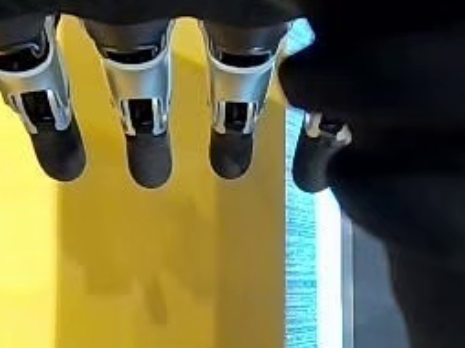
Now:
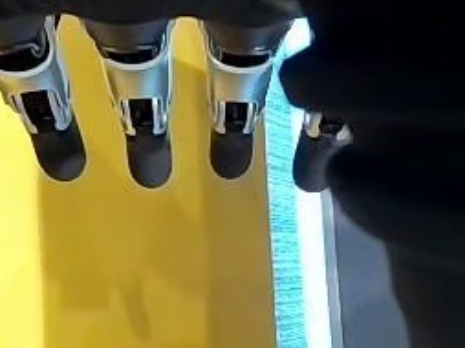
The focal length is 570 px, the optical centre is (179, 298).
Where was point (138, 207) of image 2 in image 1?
[154, 208]
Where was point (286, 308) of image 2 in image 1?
[297, 312]
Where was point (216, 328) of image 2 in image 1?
[225, 328]
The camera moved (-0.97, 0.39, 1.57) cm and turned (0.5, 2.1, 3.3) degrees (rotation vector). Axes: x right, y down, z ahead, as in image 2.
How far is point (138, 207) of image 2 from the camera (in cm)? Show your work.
Match in image 1: (154, 208)
Lens distortion: small
Corrected for the turn = (154, 208) rotated by (-0.5, -2.1, -3.3) degrees = (128, 215)
Parallax in x = 128 − 138 = -10 px
Pixels from centre = 128 − 179 = -51 px
Depth = (focal length × move right − pixels from centre × move ahead) / parallax = (570 × (-0.97) − (-51) × 1.57) / (-10) = (-552.9 − (-80.07)) / (-10) = -472.83 / (-10) = 47.3 cm
